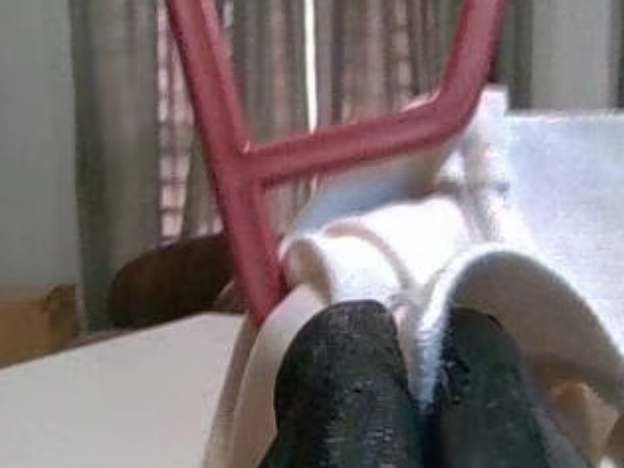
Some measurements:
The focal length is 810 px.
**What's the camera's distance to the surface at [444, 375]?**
approximately 7.5 cm

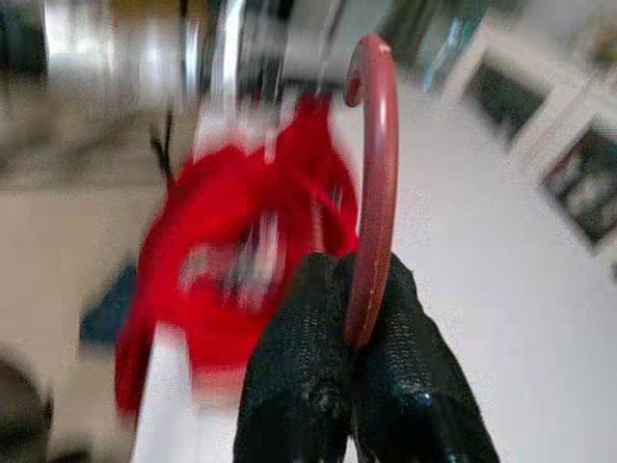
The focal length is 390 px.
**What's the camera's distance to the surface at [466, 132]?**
approximately 88.8 cm

